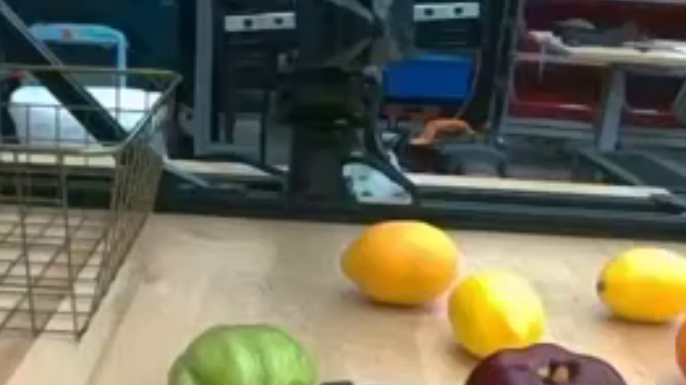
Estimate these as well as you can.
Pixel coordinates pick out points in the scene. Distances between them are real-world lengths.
[request] What's the as-the-crow-flies distance from the spot at pixel [616, 352] to the spot at pixel [556, 6]? Answer in a sentence.
[reply] It comes to 3.686 m.
[request] Which is nearer to the camera, would you say: the spot at pixel [357, 328] or the spot at pixel [456, 163]? Answer in a sentence.
[reply] I'd say the spot at pixel [357, 328].
[request] camera to the spot at pixel [556, 6] distance pls
Tell me briefly.
[reply] 4.026 m, roughly.
[request] Kindly provide the distance between the spot at pixel [273, 244] and the spot at pixel [184, 247]. Answer in a sentence.
[reply] The distance is about 0.074 m.
[request] Please compare the spot at pixel [522, 100] and the spot at pixel [616, 352] and say which is nearer to the camera. Tell me briefly.
[reply] The spot at pixel [616, 352], I think.
[request] depth from camera for the spot at pixel [184, 247]
Tell me briefly.
[reply] Close to 0.677 m.
[request] how far away is the spot at pixel [273, 244] from the camera in this shot
Tell me briefly.
[reply] Somewhere near 0.699 m.
